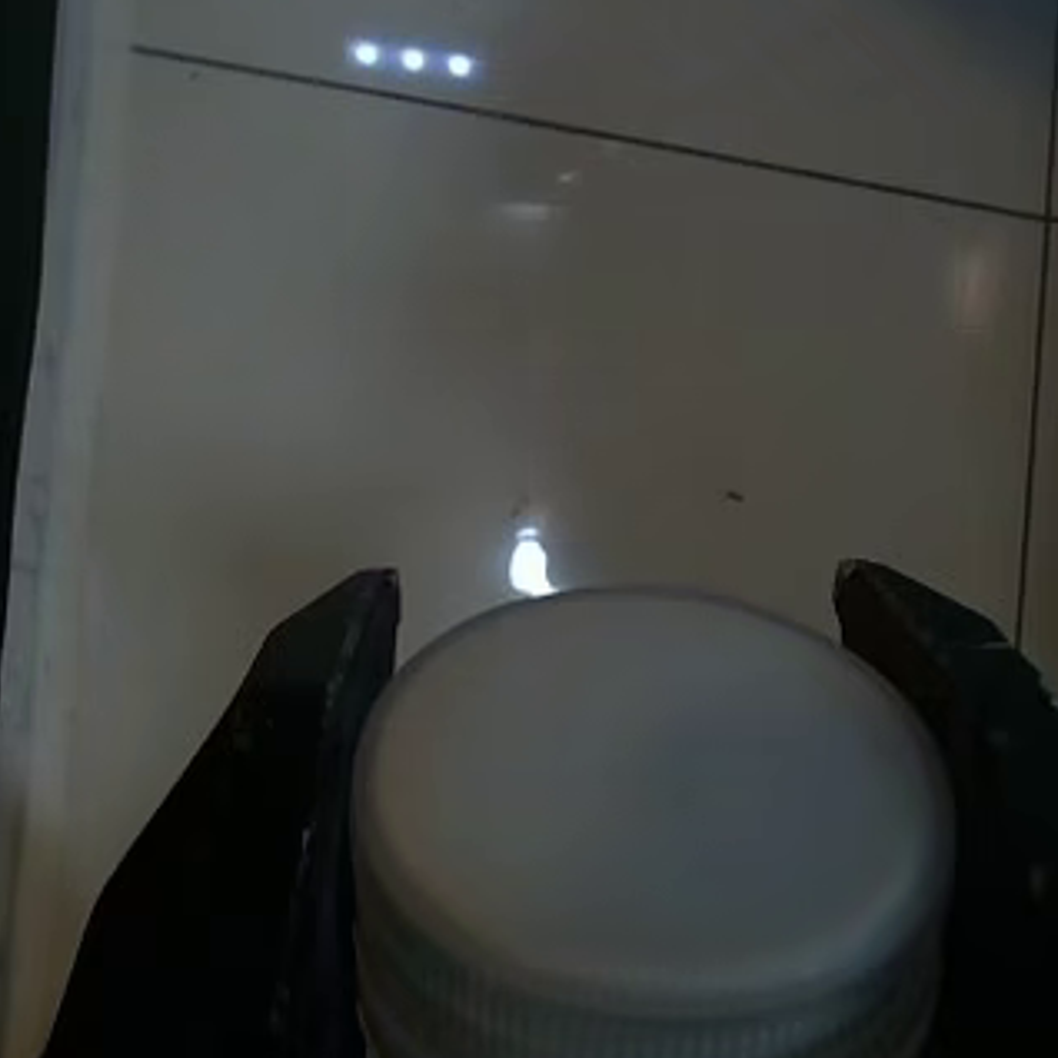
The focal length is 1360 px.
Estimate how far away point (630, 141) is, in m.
0.748
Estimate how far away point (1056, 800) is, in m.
0.074
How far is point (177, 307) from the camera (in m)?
0.655
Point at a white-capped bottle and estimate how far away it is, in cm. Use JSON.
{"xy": [650, 856], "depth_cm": 7.0}
